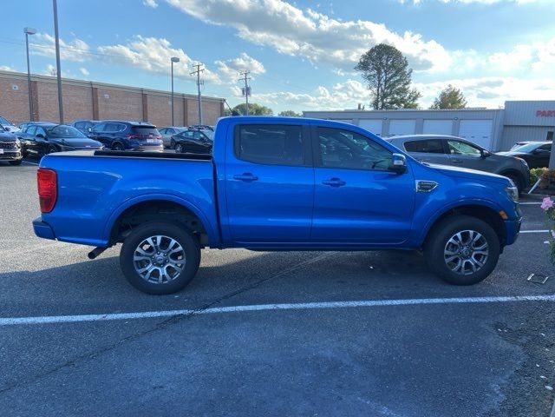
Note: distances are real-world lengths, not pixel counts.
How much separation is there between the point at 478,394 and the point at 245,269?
312cm

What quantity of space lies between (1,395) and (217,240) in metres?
2.31

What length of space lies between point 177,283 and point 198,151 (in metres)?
21.5

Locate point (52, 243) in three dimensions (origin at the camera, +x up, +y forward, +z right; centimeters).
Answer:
(-53, 636, -339)

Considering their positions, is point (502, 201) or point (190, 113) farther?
point (190, 113)

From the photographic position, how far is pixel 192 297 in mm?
4488

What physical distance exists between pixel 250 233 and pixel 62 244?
343cm

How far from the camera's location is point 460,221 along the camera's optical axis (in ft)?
15.8

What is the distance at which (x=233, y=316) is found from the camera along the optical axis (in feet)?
13.2

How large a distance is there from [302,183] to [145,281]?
195 cm

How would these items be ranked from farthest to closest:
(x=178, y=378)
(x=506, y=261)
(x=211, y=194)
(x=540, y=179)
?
(x=540, y=179) > (x=506, y=261) > (x=211, y=194) > (x=178, y=378)

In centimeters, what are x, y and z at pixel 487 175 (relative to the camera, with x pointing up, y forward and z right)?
(39, 498, 248)

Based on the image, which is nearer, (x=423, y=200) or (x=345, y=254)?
(x=423, y=200)

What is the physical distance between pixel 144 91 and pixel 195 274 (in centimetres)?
6078

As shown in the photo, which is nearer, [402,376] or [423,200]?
[402,376]

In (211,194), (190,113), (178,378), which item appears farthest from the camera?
(190,113)

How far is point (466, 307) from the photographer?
4340 millimetres

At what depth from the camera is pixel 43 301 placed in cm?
428

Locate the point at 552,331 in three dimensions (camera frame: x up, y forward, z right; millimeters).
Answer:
(-1117, 3846, 2507)

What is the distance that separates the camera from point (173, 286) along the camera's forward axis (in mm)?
4488

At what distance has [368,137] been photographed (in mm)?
4727

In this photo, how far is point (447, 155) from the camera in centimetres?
1005

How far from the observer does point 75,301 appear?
4316 millimetres
